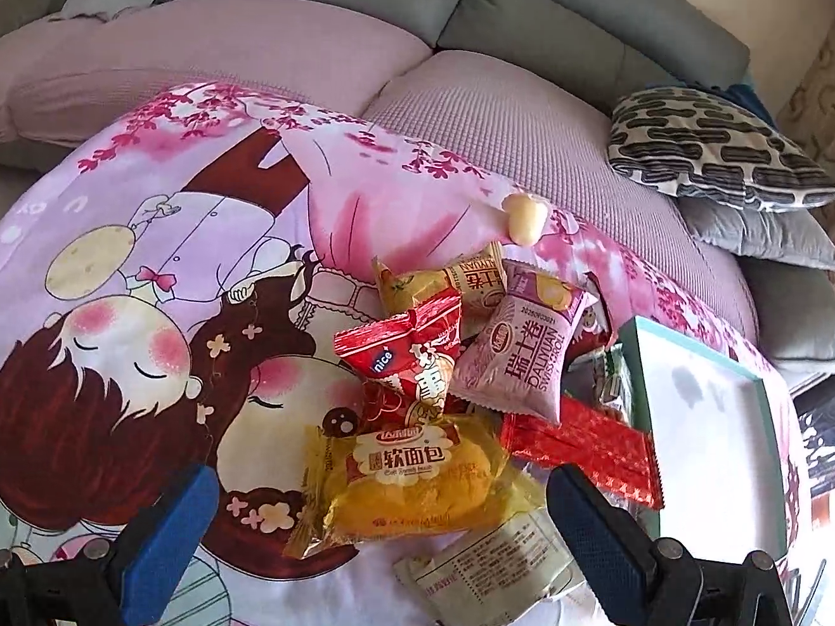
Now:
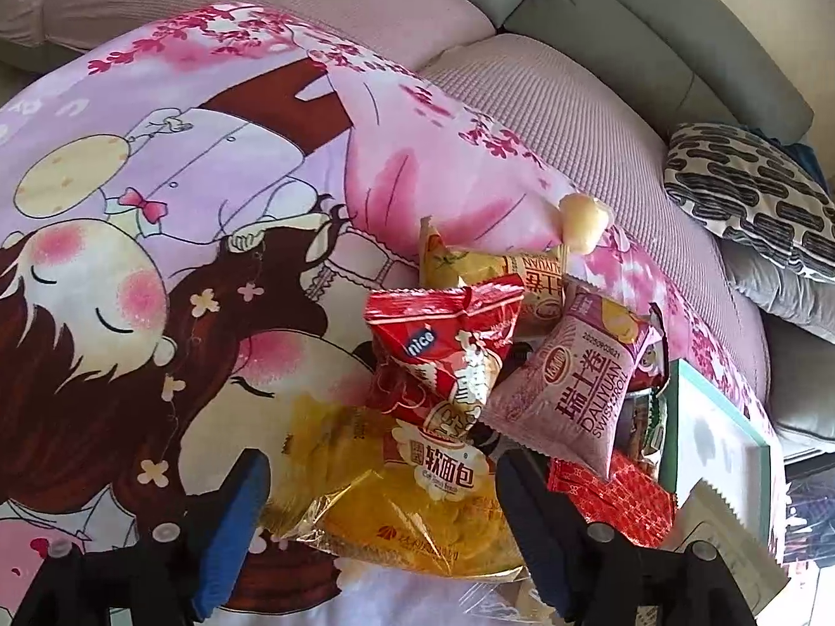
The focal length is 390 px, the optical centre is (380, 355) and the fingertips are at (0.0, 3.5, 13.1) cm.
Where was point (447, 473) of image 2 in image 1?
[415, 458]
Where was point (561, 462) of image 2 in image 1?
[516, 415]
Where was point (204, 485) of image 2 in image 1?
[237, 484]
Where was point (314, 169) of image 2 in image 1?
[284, 226]
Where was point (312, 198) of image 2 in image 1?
[287, 250]
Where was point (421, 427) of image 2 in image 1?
[398, 428]
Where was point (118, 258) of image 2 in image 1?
[145, 322]
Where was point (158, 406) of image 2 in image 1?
[195, 429]
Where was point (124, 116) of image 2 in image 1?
[122, 207]
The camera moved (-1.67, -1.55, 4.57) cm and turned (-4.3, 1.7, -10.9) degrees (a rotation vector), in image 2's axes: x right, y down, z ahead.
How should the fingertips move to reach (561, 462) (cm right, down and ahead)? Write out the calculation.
Same point in image 1: (516, 415)
Lens distortion: too large to triangulate
Depth ≈ 15.5 cm
Right of the camera ≈ 8.0 cm
Down from the camera ≈ 4.8 cm
Offset = (right, down, depth) − fingertips = (8.0, 4.8, 15.5) − (0.0, 3.5, 13.1) = (8.0, 1.3, 2.4) cm
Between the fingers? no
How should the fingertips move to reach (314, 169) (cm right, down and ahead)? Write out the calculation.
Same point in image 1: (284, 226)
Lens distortion: large, but it mostly cancels out here
Without the rotation = (284, 226) rotated by (4.3, -1.7, 10.9) degrees = (299, 174)
Disparity in x = 299 − 314 = -15 px
Pixels from centre = 299 − 380 = -81 px
Depth = (focal length × move right − pixels from centre × move ahead) / disparity = (390 × (-1.67) − (-81) × 4.57) / (-15) = (-651.3 − (-370.17)) / (-15) = -281.13 / (-15) = 18.7 cm
Right of the camera ≈ -3.5 cm
Down from the camera ≈ -9.8 cm
Offset = (right, down, depth) − fingertips = (-3.5, -9.8, 18.7) − (0.0, 3.5, 13.1) = (-3.5, -13.3, 5.6) cm
Between the fingers? no
